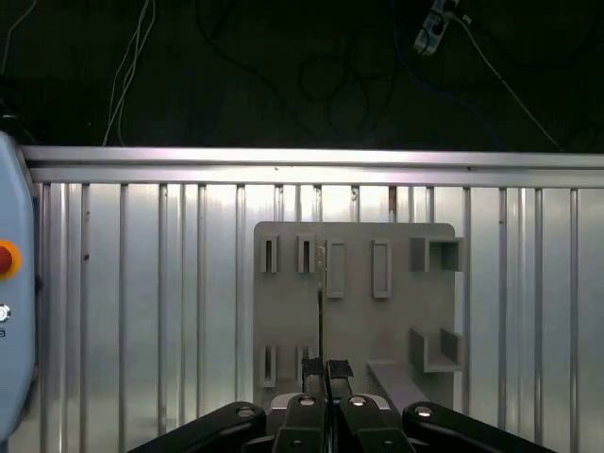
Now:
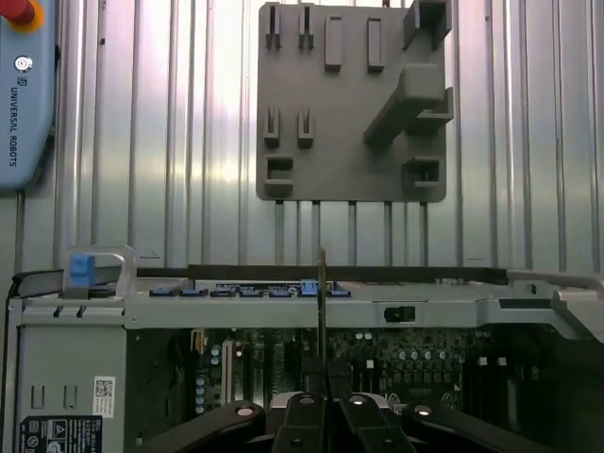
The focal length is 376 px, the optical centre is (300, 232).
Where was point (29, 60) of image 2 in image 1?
[7, 309]
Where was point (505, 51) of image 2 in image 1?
[520, 264]
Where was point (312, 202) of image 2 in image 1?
hidden
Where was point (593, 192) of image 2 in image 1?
out of view
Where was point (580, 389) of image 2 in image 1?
out of view
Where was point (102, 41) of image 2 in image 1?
[86, 256]
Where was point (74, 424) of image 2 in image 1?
out of view
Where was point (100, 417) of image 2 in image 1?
out of view
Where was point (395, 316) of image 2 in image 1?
out of view
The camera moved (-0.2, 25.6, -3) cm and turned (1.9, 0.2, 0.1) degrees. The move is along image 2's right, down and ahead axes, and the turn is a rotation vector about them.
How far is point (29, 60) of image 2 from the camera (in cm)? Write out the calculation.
In image 1: (7, 309)
Lens distortion: small
Without the rotation = (7, 309) rotated by (-1.9, -0.2, -0.1) degrees = (3, 323)
Shift in y = 323 - 60 = 263 px
Pixels from centre = 323 - 232 = 91 px
Depth = (focal length · move down - pixels from centre · move ahead) / shift = (376 · 25.6 - 91 · (-3)) / 263 = (9625.6 - (-273)) / 263 = 9898.6 / 263 = 37.6 cm
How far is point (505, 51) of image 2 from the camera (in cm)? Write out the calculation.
In image 1: (520, 264)
Lens distortion: small
Without the rotation = (520, 264) rotated by (-1.9, -0.2, -0.1) degrees = (519, 276)
Shift in y = 276 - 51 = 225 px
Pixels from centre = 276 - 232 = 44 px
Depth = (focal length · move down - pixels from centre · move ahead) / shift = (376 · 25.6 - 44 · (-3)) / 225 = (9625.6 - (-132)) / 225 = 9757.6 / 225 = 43.4 cm
